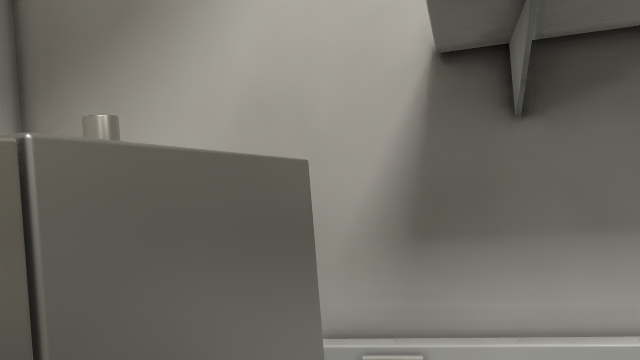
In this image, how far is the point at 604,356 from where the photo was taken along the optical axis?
2.209 ft

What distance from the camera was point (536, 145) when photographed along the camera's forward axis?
0.724 metres

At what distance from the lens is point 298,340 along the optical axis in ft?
1.667

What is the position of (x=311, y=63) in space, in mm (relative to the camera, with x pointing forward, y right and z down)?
(800, -13, -172)

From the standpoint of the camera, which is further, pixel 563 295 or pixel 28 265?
pixel 563 295

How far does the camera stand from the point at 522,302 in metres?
0.730

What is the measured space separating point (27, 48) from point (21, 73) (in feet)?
0.144

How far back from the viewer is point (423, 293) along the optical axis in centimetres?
76.3

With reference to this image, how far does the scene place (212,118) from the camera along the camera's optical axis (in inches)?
33.09

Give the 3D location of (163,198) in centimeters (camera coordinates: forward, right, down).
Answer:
(29.8, -8.6, 1.0)

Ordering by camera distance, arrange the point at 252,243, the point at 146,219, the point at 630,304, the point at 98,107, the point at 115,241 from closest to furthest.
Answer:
the point at 115,241 → the point at 146,219 → the point at 252,243 → the point at 630,304 → the point at 98,107

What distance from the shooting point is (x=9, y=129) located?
0.904 meters

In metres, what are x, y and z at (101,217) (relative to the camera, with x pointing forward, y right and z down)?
(0.246, -0.099, 0.017)

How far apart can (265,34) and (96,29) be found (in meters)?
0.295

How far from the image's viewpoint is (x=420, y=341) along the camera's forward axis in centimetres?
74.6

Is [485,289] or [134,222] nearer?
[134,222]

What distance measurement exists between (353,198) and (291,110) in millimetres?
161

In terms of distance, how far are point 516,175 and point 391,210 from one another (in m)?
0.175

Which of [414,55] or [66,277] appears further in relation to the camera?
[414,55]

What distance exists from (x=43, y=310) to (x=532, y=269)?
65.3 cm

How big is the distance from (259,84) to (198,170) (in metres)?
0.500

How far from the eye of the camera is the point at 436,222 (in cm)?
75.8

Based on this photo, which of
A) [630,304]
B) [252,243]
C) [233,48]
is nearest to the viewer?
[252,243]
